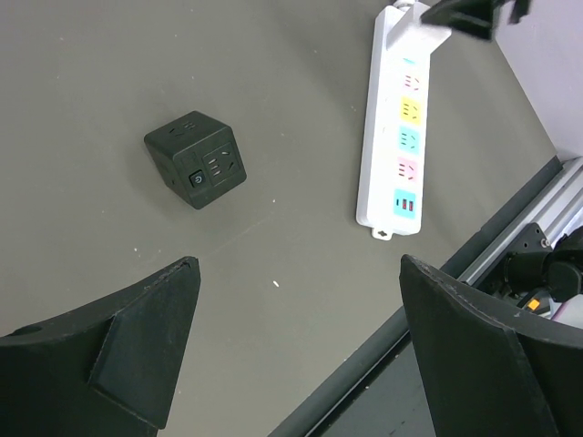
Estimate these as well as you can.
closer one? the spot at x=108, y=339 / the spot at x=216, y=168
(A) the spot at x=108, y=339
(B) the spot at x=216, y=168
A
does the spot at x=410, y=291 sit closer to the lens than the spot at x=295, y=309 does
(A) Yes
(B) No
A
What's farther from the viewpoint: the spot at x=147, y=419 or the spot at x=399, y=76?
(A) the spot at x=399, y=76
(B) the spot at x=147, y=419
A
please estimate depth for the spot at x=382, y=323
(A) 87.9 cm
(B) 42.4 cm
B
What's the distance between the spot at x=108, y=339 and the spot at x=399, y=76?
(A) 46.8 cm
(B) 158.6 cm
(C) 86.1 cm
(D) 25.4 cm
A
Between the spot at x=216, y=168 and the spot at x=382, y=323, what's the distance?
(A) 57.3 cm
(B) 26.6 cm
B
